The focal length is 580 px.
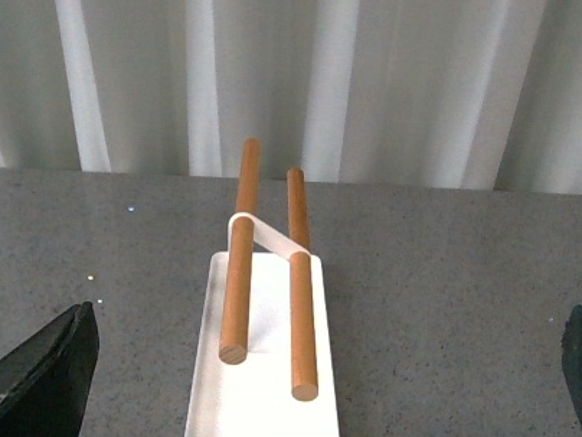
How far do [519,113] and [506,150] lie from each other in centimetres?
5.4

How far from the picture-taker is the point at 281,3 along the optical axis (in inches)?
24.66

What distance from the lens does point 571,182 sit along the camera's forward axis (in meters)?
0.736

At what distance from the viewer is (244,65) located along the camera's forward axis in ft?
2.119

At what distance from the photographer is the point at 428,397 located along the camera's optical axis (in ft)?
1.466

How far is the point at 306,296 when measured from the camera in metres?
0.359

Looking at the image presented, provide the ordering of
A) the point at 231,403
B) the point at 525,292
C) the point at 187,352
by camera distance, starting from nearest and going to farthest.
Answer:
1. the point at 231,403
2. the point at 187,352
3. the point at 525,292

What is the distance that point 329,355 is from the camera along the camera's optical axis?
475 millimetres

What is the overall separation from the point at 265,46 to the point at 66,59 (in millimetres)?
224

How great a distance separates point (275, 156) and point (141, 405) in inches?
15.75

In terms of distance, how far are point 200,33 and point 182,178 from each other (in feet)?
0.603

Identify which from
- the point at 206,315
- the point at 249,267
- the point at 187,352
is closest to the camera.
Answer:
the point at 249,267

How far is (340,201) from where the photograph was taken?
2.292 feet

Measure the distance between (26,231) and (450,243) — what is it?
1.492 ft

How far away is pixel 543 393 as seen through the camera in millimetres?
459

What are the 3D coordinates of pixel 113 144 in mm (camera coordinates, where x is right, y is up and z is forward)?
(-218, 90, 696)

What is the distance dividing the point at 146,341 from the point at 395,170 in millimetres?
414

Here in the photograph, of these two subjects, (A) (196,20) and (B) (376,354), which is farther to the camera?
(A) (196,20)

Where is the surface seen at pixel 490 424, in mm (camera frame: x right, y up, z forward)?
(146, -151, 428)

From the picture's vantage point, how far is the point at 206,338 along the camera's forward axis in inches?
18.92

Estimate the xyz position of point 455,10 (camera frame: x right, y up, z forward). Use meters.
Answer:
(0.181, 0.228, 0.631)

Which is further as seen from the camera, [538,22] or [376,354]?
[538,22]

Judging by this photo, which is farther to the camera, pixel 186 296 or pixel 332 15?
pixel 332 15
